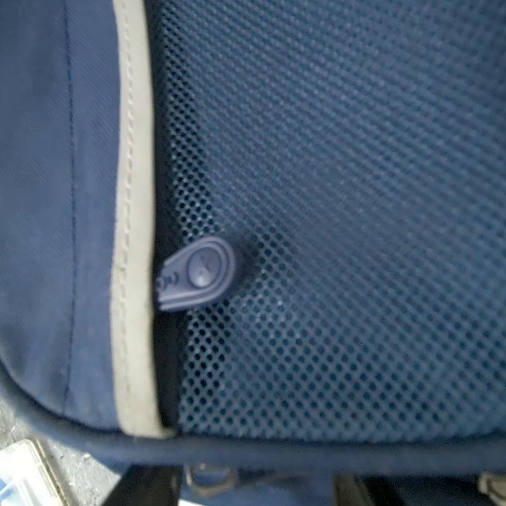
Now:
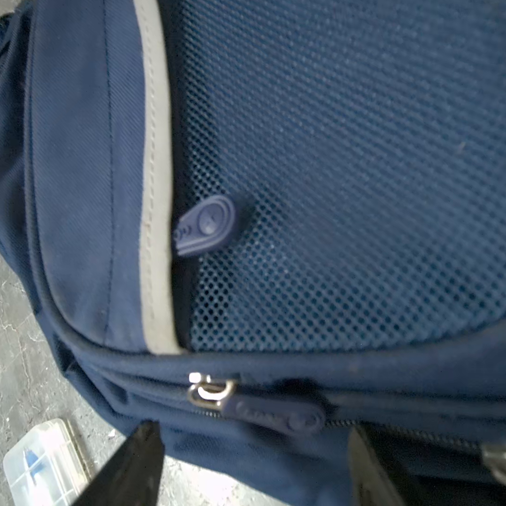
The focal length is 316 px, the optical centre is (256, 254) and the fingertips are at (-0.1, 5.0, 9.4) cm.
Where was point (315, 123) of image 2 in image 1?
[332, 151]
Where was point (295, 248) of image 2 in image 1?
[308, 307]
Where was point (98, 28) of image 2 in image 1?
[56, 3]
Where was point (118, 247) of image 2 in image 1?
[81, 288]
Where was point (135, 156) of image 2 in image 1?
[106, 175]
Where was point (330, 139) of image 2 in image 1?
[350, 172]
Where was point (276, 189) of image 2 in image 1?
[284, 231]
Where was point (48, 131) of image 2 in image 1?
out of view
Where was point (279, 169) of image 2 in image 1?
[287, 204]
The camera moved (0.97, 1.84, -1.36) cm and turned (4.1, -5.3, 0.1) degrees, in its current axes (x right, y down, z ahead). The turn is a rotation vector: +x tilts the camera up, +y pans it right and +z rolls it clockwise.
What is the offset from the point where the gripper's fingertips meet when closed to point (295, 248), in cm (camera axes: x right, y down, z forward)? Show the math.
In image 1: (308, 307)
Lens distortion: small
With the camera's turn undone = (308, 307) rotated by (-4.1, 5.3, -0.1) degrees = (340, 332)
Shift in y = 332 − 248 = 84 px
Pixels from centre = 332 − 254 = 78 px
Depth = (focal length × move down − pixels from centre × move ahead) ÷ shift = (316 × 1.84 − 78 × (-1.36)) ÷ 84 = (581.44 − (-106.08)) ÷ 84 = 687.52 ÷ 84 = 8.2 cm
Right of the camera = (x − centre x) × depth ÷ focal length = (295 − 256) × 8.2 ÷ 316 = 1.0 cm
Down from the camera = (y − centre y) × depth ÷ focal length = (248 − 254) × 8.2 ÷ 316 = -0.2 cm
From the fingertips = (right, down, depth) − fingertips = (1.0, -0.2, 8.2) − (-0.1, 5.0, 9.4) = (1.1, -5.2, -1.2) cm
Would closing now pinch that exact spot? no
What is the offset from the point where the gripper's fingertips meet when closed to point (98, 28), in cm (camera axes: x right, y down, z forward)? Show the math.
In image 1: (56, 3)
Lens distortion: small, but non-square pixels can throw off triangulation
Estimated depth ≈ 11.8 cm
Right of the camera ≈ -5.9 cm
Down from the camera ≈ -7.9 cm
From the fingertips = (right, down, depth) − fingertips = (-5.9, -7.9, 11.8) − (-0.1, 5.0, 9.4) = (-5.8, -12.9, 2.4) cm
Would closing now pinch that exact spot? no
